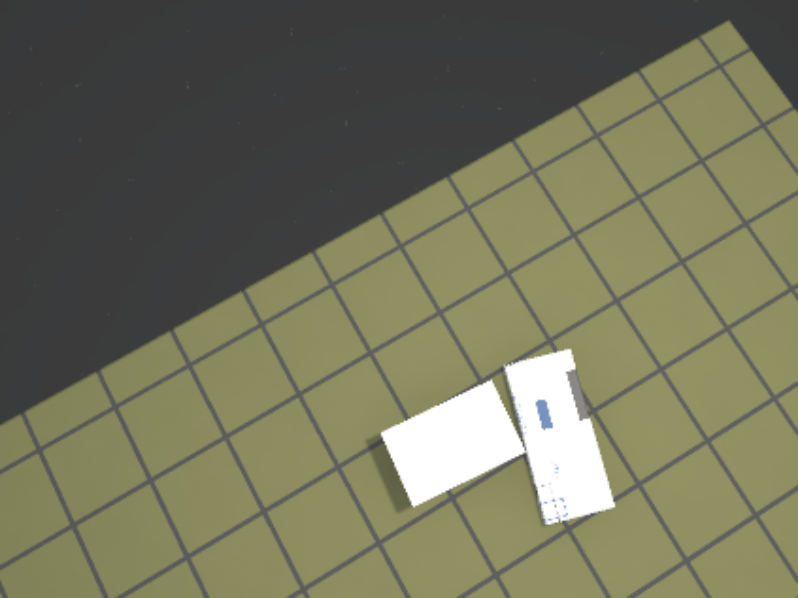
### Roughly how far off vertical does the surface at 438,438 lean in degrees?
90

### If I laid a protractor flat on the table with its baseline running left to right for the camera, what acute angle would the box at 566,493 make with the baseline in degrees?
77

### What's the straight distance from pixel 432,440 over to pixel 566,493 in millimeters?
106

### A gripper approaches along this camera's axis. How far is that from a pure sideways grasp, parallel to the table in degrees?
79

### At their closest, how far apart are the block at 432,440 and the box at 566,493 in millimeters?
5

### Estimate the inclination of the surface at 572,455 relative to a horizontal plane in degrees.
0

